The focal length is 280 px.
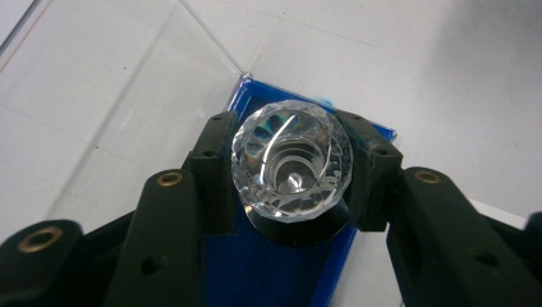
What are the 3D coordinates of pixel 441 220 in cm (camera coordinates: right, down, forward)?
(3.8, 1.5, 6.2)

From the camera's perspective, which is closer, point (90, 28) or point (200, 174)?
point (200, 174)

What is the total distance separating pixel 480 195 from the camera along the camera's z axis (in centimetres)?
14.1

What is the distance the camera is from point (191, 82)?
0.171 metres

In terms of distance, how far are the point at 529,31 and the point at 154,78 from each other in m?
0.225

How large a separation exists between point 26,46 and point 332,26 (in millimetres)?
207

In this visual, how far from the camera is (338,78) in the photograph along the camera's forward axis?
163 mm

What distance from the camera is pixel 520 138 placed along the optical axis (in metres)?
0.146

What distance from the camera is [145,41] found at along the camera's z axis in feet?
0.596

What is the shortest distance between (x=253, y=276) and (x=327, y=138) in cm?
7.4

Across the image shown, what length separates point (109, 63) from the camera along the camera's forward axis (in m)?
0.180

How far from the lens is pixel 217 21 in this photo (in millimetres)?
181

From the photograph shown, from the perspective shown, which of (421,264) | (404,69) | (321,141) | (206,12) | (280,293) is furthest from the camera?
(206,12)

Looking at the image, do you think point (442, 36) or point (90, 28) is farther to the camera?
point (90, 28)

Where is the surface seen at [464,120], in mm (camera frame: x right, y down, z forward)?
(106, -18, 151)

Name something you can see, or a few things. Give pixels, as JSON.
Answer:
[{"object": "faceted clear crystal knob", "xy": [290, 183]}]

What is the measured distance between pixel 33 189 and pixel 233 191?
0.146 m

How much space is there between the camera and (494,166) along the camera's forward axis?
0.470ft
